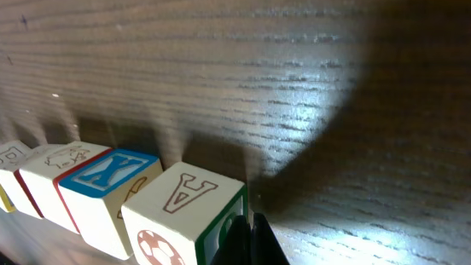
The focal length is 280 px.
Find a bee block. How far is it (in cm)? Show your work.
Location: (49, 167)
Endpoints: (43, 215), (72, 142)
Apparent span = √((72 - 43)² + (215 - 142)²) = 79 px
Real span ≈ 3.6 cm
Depth = focal length × real span / apparent span = 280 × 3.6 / 79 = 12.8 cm
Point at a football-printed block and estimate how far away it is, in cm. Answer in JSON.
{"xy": [180, 214], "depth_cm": 8.5}
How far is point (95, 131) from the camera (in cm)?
13.5
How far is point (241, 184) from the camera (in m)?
0.10
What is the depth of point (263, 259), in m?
0.06
